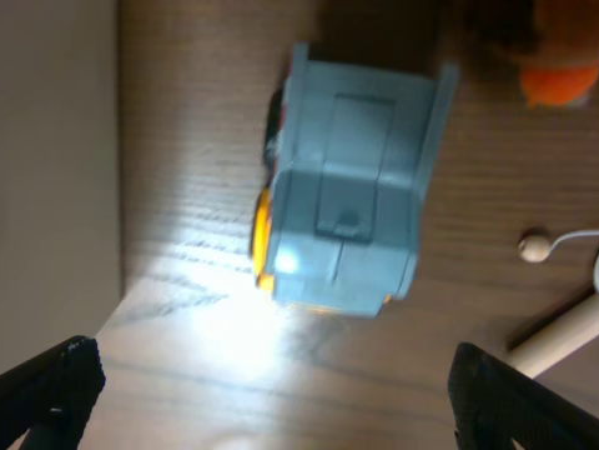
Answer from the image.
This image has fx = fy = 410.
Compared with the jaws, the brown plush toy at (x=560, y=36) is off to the right.
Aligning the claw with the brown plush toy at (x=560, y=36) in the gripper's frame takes 0.082 m to the right and 0.072 m up.
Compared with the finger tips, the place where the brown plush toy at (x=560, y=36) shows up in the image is higher.
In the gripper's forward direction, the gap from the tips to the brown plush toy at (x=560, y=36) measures 0.054 m.
